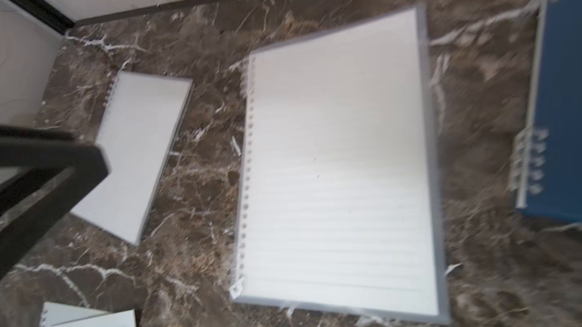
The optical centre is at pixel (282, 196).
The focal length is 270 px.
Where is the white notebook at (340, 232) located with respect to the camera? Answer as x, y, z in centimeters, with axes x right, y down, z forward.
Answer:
[5.0, 3.2, 24.8]
